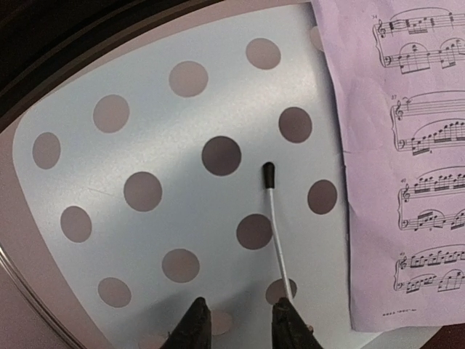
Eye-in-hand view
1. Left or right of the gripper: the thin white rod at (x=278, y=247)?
right
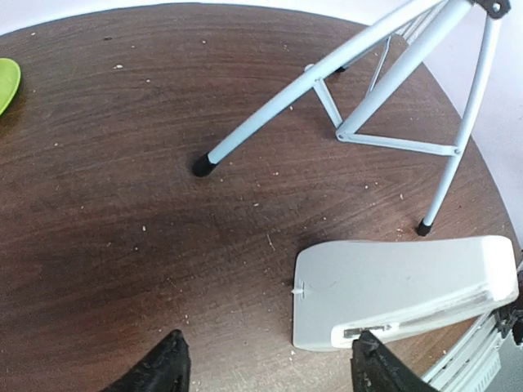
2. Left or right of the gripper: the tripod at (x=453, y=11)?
right
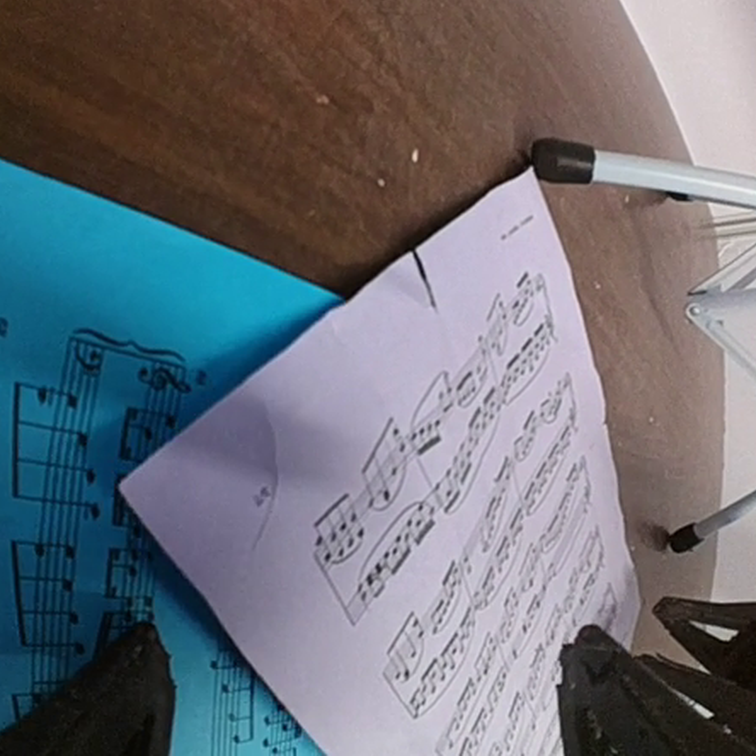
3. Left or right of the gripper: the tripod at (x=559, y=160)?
right
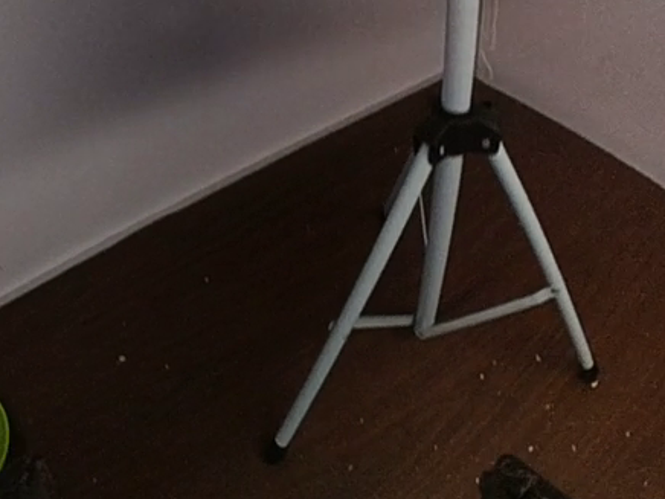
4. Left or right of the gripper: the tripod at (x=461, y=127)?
right
